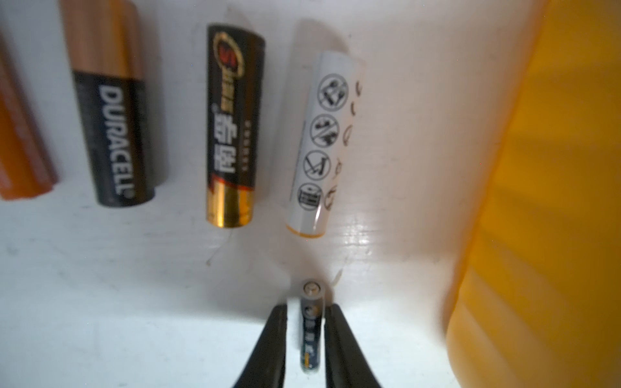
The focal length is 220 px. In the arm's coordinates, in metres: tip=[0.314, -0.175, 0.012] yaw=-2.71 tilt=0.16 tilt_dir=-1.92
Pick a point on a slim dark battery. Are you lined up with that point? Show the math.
Slim dark battery: pixel (311, 336)
Going straight down, the gripper lands at: (308, 313)
Gap right in the picture: about 0.000 m
Gap up in the picture: about -0.001 m
Picture right, in the arm's axes = (cos(yaw), sin(yaw)) = (cos(-2.71), sin(-2.71)) = (-0.908, -0.418)
Picture up, in the arm's axes = (-sin(yaw), cos(yaw)) = (0.418, -0.908)
Move = gap right * picture right + gap up * picture up = 0.000 * (-0.908, -0.418) + (-0.001) * (0.418, -0.908) = (0.000, 0.001) m
Goal = tip + move = (0.314, -0.175) + (0.000, 0.001) = (0.314, -0.174) m
Distance to move = sqrt(0.000^2 + 0.001^2) = 0.001 m
Lined up (within 0.02 m)? 0.001 < 0.02, so yes
